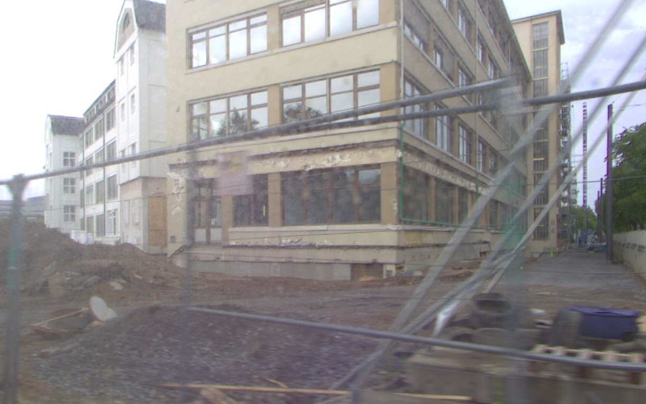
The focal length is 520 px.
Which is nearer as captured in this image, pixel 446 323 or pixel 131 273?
pixel 446 323

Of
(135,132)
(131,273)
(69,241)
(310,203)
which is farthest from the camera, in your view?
(135,132)

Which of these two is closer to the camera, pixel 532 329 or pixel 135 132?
pixel 532 329

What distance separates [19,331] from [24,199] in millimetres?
4862

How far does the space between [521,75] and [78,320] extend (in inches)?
290

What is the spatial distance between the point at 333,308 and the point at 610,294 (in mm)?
9214

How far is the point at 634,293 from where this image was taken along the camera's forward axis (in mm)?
16582

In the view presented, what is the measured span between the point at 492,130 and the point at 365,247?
87.7ft

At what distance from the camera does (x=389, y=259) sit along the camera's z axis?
23.2 m

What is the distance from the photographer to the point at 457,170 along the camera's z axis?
34425mm

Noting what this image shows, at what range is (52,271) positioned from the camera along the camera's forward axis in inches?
534

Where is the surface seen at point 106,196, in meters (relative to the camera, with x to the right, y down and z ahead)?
(-27.14, -0.72, 62.90)

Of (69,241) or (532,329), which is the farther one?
(69,241)

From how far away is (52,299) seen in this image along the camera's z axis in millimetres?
12463

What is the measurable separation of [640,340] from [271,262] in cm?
2076

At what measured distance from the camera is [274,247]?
2582cm

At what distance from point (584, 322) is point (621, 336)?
4.23 ft

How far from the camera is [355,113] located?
2.23 metres

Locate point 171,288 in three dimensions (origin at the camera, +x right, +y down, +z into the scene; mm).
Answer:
(-4655, 2554, 15528)

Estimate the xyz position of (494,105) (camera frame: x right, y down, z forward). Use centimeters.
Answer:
(63, -34, 208)

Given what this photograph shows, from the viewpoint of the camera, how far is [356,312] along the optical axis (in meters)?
10.9

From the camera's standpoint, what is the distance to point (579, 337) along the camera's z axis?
16.7 feet

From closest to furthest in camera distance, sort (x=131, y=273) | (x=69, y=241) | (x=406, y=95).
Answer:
1. (x=406, y=95)
2. (x=131, y=273)
3. (x=69, y=241)
